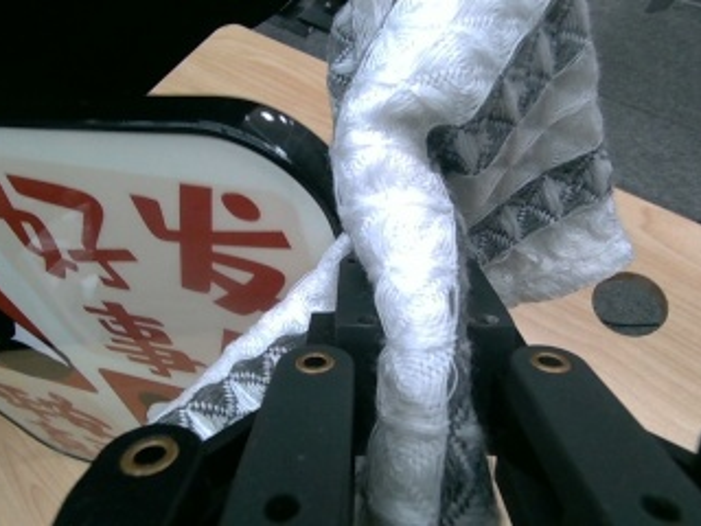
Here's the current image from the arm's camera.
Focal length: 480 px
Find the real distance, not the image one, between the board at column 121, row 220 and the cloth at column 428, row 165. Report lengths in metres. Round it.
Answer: 0.11
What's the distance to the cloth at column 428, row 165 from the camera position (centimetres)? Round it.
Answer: 8
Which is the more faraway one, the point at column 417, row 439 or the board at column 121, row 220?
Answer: board at column 121, row 220
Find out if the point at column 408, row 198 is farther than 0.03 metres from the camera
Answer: yep
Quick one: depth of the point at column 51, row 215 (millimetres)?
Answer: 154
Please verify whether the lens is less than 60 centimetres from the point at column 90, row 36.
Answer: nope
